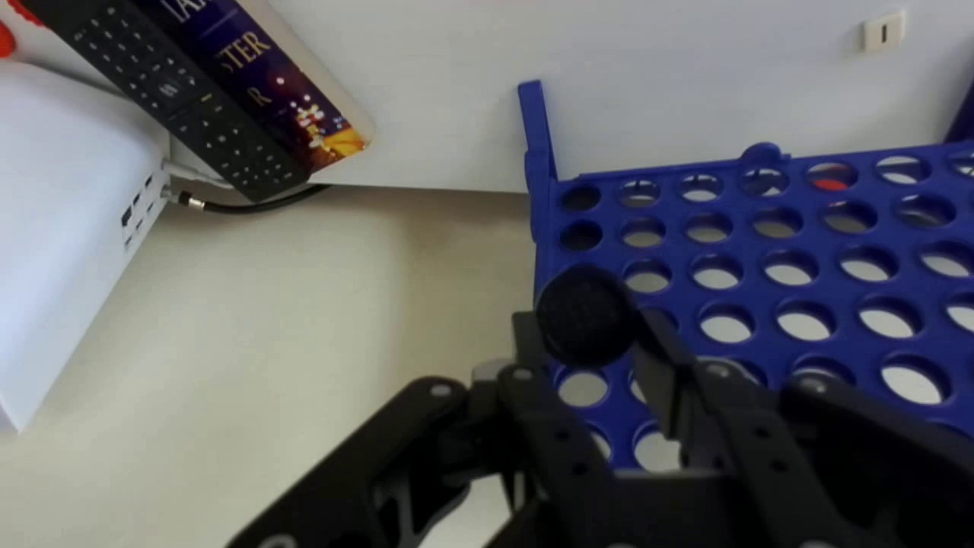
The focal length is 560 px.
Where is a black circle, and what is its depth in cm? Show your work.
Location: (585, 314)
Edges: (559, 275), (612, 361)
Size in the image = √((612 - 559)² + (361 - 275)²) = 101 px
True size ≈ 3.1 cm
Distance = focal length · true size / size in the image = 560 · 3.1 / 101 = 17.2 cm
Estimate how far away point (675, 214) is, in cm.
31.0
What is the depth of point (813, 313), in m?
0.26
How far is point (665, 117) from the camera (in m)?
0.36
